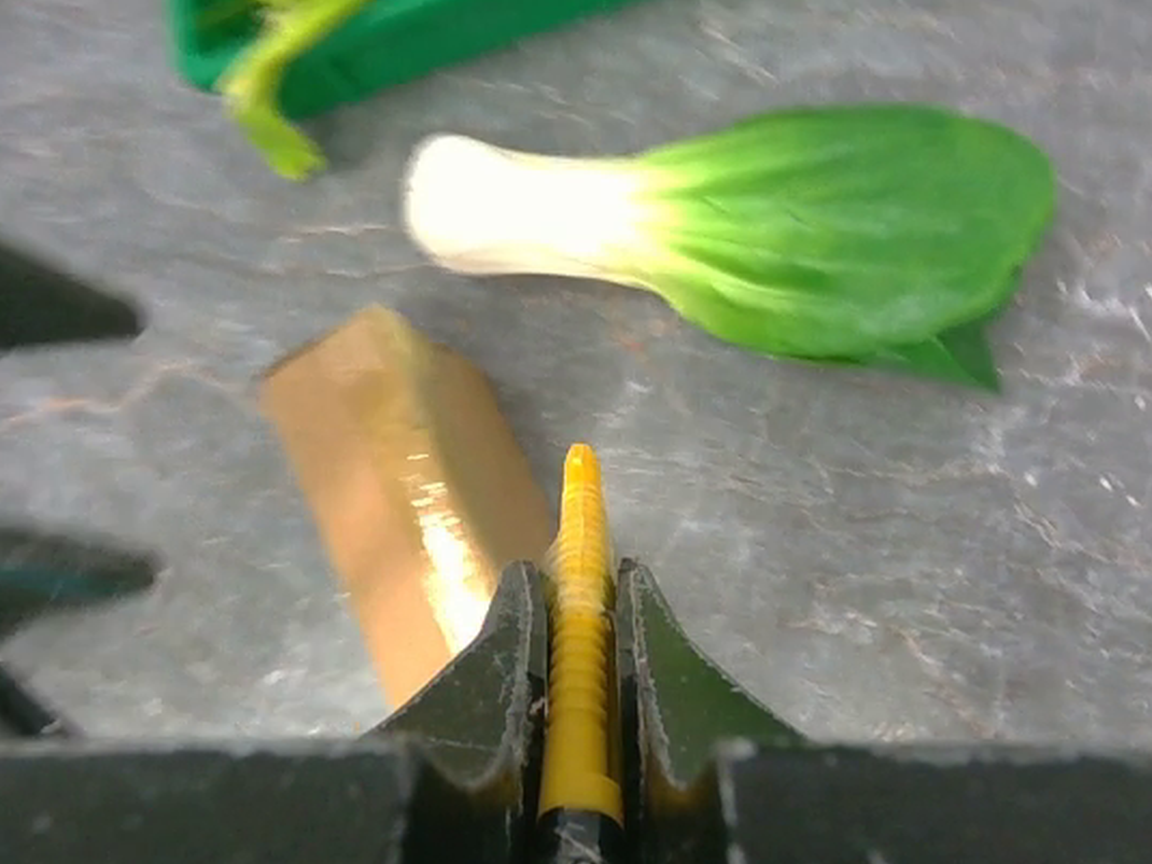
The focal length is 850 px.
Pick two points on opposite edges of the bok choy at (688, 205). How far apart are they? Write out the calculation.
Real size ≈ 22.8 cm
Opposite edges: (409, 164), (1029, 257)
Apparent size = √((1029 - 409)² + (257 - 164)²) = 627 px
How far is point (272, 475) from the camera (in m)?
0.394
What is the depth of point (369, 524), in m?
0.275
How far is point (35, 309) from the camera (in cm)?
23.1
